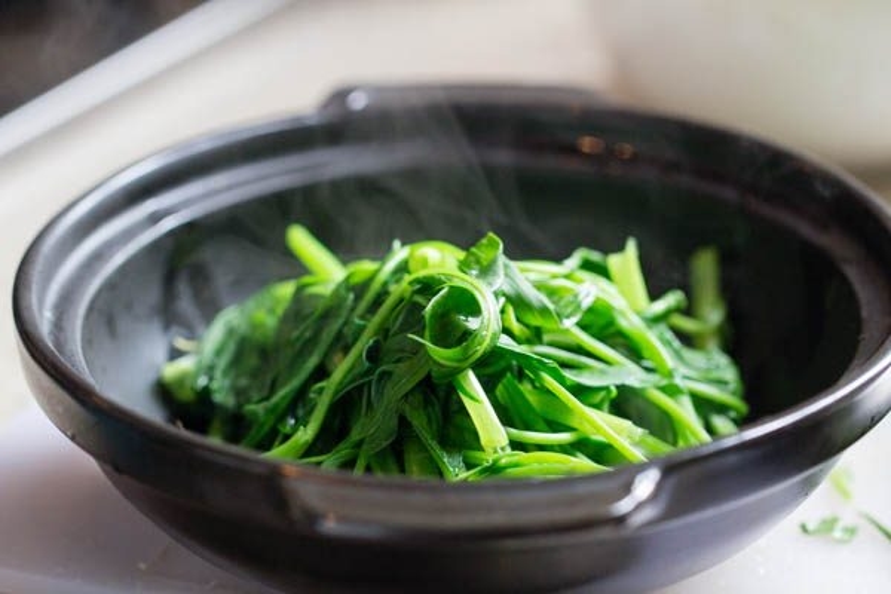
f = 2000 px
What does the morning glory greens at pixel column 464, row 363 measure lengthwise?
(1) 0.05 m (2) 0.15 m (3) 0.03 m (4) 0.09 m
(2)
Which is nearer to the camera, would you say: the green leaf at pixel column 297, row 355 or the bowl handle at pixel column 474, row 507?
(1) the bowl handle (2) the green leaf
(1)
